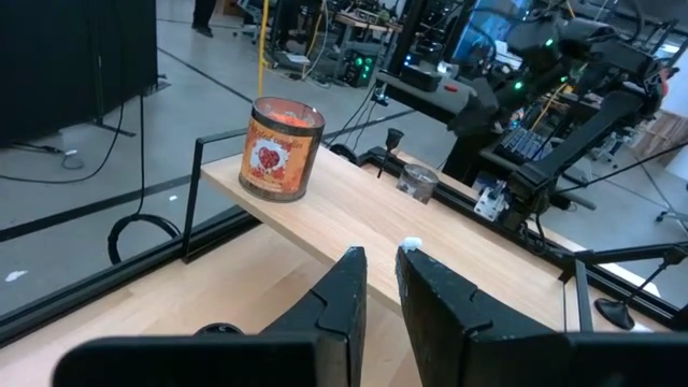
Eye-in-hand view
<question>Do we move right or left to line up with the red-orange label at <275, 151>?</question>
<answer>Left.</answer>
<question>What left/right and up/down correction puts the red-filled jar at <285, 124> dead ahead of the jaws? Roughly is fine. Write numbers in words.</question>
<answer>Sixty-nine millimetres left; eight millimetres up.</answer>
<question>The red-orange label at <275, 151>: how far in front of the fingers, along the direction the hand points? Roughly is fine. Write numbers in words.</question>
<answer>Two hundred thirty-eight millimetres.</answer>
